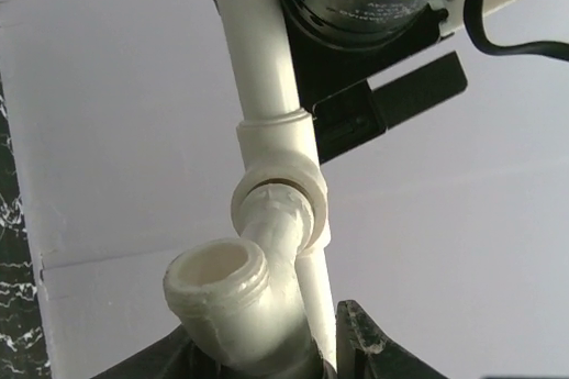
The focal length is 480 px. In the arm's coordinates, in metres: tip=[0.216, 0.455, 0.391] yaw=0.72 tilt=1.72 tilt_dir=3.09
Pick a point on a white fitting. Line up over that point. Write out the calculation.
White fitting: pixel (231, 279)
Where the gripper would land: left of the picture
Offset right in the picture ≈ -0.017 m, after correcting for the viewing angle (in raw pixels, the point is right of the landing spot)
Offset up in the picture ≈ -0.056 m
Picture right, in the arm's axes = (cos(yaw), sin(yaw)) = (cos(0.72), sin(0.72)) = (0.752, 0.659)
Picture up, in the arm's axes = (-sin(yaw), cos(yaw)) = (-0.659, 0.752)
Move = offset right × picture right + offset up × picture up = -0.017 × (0.752, 0.659) + (-0.056) × (-0.659, 0.752) = (0.024, -0.053) m
New position = tip + move = (0.216, 0.455) + (0.024, -0.053) = (0.240, 0.402) m
Distance to move = √(0.024² + (-0.053)²) = 0.058 m
Lined up before moving (within 0.02 m)? 0.058 ≥ 0.02, so no
